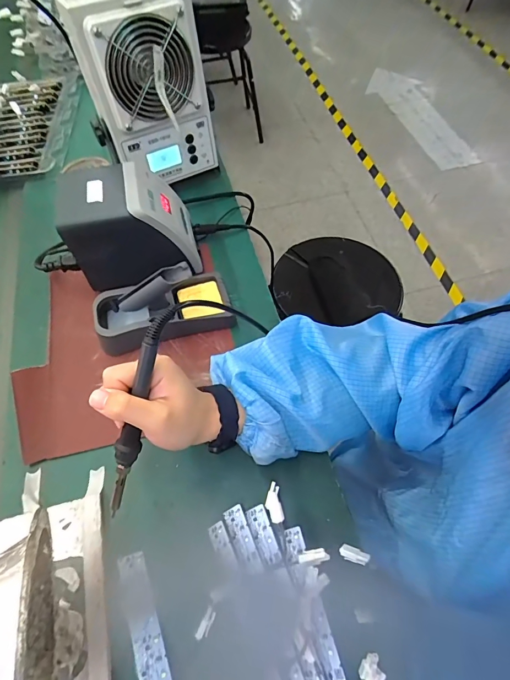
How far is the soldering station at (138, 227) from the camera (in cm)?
49.3
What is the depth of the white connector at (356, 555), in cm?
34.0
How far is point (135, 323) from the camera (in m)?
0.420
